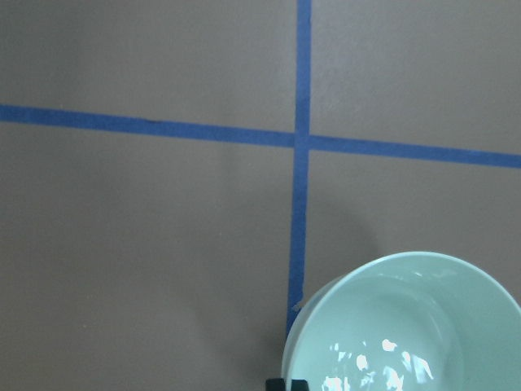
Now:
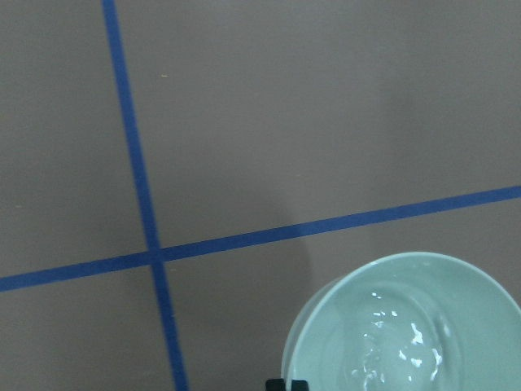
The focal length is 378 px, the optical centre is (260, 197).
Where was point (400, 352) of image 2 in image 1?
out of view
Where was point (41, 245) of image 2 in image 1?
out of view
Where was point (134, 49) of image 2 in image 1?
out of view
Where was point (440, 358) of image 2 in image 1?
out of view
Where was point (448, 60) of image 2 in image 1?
out of view
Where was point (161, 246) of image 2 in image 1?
out of view
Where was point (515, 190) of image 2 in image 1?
[188, 128]
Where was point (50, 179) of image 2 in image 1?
out of view
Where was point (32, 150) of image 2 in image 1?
out of view
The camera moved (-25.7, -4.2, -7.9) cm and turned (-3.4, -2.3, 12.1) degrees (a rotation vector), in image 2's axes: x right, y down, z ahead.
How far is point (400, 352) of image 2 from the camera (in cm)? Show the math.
Same point in image 1: out of view, so can't triangulate
Estimated depth: about 23.5 cm
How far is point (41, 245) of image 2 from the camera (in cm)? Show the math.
Same point in image 1: out of view, so can't triangulate
Estimated depth: about 27.5 cm
